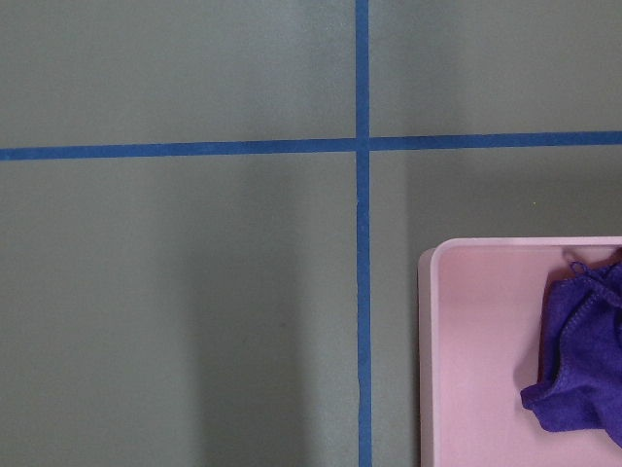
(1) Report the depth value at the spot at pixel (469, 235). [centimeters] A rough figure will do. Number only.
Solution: 34
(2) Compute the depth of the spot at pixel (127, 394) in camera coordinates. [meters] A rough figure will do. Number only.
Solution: 0.36
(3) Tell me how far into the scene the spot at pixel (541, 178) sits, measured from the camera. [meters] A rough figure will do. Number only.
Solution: 0.33
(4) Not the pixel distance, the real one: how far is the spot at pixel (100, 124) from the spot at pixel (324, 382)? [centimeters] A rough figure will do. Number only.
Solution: 27
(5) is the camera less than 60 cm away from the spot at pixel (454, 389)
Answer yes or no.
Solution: Yes
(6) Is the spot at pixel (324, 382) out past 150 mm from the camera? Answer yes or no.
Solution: Yes
